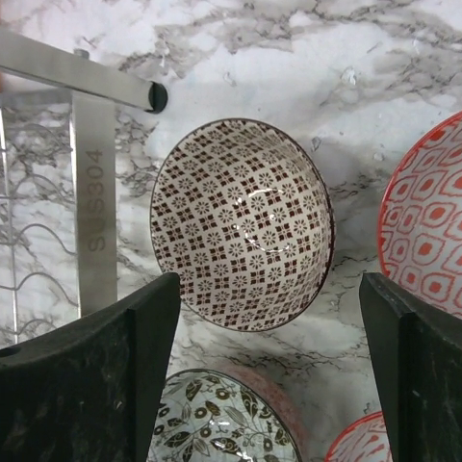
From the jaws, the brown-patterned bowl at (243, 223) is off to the left as seen in the photo.
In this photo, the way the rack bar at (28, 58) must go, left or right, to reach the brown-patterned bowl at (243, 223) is right.
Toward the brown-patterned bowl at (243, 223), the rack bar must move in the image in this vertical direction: down.
